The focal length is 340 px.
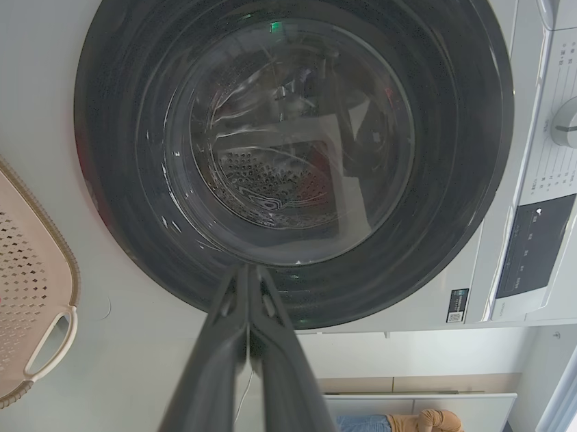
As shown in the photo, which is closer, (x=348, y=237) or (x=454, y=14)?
(x=454, y=14)

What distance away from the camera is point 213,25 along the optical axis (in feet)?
1.096

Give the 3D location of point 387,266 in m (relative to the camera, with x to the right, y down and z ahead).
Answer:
(0.117, 0.061, 0.418)

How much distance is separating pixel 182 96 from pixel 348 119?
19.5 centimetres

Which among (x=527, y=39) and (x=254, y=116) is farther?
(x=254, y=116)

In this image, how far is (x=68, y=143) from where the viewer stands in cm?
38.3

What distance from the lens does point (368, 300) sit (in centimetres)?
42.2

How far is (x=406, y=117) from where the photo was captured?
1.251 ft

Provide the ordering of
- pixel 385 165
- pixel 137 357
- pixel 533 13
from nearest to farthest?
pixel 533 13, pixel 385 165, pixel 137 357

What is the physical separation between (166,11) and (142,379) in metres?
0.848

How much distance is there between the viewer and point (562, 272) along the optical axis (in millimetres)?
423

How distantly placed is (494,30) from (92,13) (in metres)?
0.380

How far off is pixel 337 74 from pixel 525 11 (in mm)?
169

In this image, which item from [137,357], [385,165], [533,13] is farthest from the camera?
[137,357]

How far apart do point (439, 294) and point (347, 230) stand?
0.144 m

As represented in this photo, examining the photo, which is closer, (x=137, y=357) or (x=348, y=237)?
(x=348, y=237)

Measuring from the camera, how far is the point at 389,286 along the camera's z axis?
0.418 meters

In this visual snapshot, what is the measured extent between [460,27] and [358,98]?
0.371 ft

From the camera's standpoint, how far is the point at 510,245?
0.408 m

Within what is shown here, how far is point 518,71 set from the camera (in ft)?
1.074

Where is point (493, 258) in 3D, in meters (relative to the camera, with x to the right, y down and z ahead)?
(0.240, 0.050, 0.418)

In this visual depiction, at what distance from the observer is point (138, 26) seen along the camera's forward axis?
1.007 ft

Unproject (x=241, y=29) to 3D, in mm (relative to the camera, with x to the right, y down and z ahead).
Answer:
(-48, -195, 348)
